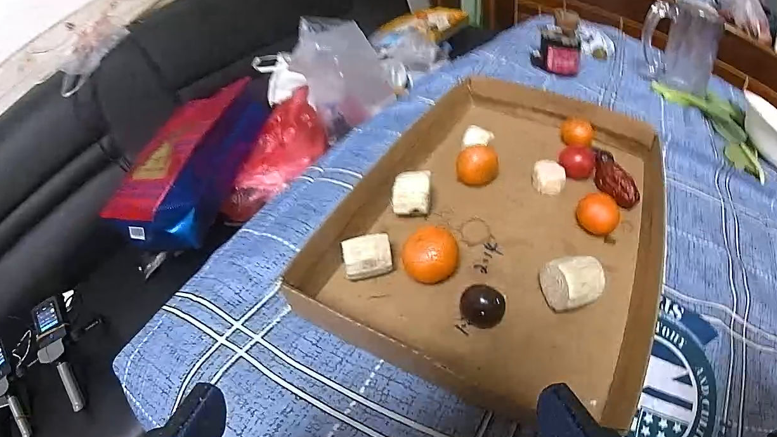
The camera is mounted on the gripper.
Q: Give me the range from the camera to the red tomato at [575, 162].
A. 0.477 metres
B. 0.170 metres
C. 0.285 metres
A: C
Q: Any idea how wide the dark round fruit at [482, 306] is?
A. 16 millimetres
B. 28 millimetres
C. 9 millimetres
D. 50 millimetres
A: B
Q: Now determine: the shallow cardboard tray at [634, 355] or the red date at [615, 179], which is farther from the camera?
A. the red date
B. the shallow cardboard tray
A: A
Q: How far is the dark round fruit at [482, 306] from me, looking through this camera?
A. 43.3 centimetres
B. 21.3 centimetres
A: B
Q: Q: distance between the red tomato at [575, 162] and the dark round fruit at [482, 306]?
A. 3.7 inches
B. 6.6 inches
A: B
